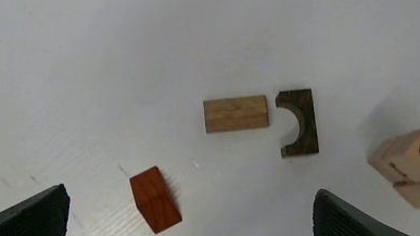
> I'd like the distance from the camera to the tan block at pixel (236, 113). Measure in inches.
about 15.8 in
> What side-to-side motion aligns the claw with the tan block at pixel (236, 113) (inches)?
1.3 in to the right
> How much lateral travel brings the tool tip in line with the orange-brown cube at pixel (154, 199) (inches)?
1.6 in to the left
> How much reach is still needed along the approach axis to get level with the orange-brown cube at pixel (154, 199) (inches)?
about 4.8 in
